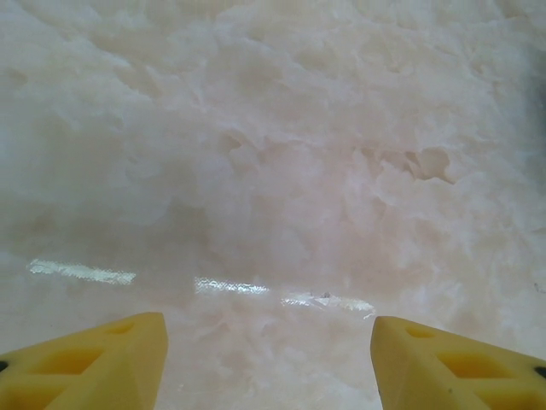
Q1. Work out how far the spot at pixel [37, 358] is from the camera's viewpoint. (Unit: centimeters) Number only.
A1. 6.5

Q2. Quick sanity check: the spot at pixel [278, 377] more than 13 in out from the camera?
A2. no

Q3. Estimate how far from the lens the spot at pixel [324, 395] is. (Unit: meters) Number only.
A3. 0.193

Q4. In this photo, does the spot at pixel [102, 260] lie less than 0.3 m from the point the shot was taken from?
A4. yes

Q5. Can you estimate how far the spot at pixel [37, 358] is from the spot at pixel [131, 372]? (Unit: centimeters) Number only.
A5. 1.8

